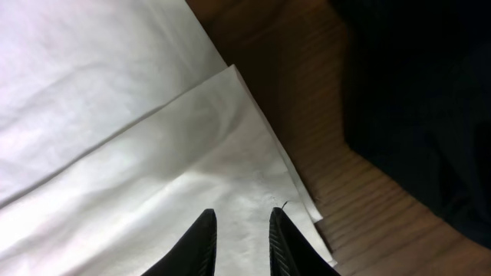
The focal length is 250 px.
distance, fingertips to the black garment at (416, 80) (inches): 3.7
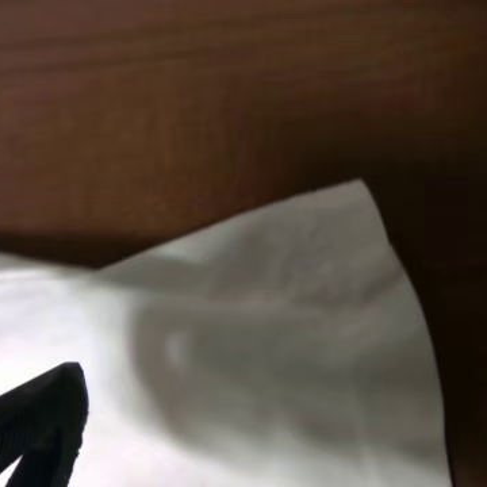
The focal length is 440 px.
distance, fingertips to the white cloth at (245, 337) (inches): 1.3
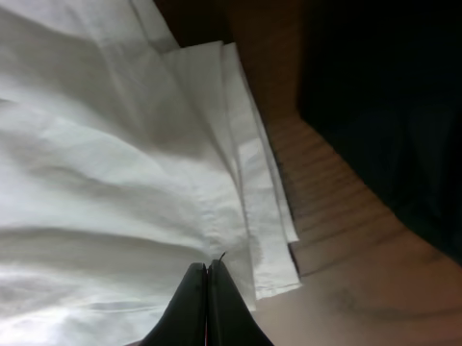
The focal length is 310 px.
distance, fingertips to the white cloth at (80, 172) (inches): 3.5
